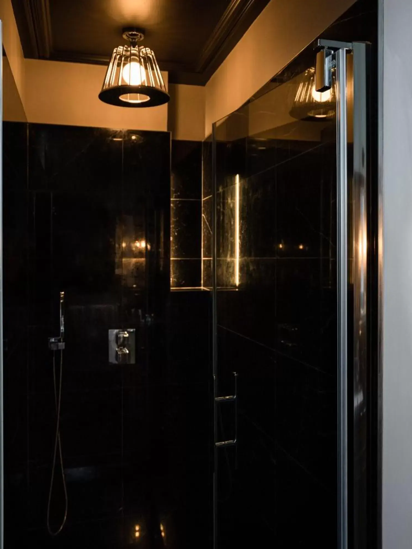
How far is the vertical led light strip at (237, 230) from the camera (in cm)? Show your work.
Opposite edges: (237, 175), (237, 286)
Real size ≈ 33.7 cm
Size in the image = 286 - 175 = 111 px
Focal length ≈ 570 px
Distance from the camera = focal length × real size / size in the image = 570 × 33.7 / 111 = 173.1 cm
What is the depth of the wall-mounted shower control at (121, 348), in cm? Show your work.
Opposite edges: (121, 328), (121, 364)
Real size ≈ 16.1 cm
Size in the image = 364 - 328 = 36 px
Distance from the camera = focal length × real size / size in the image = 570 × 16.1 / 36 = 254.9 cm
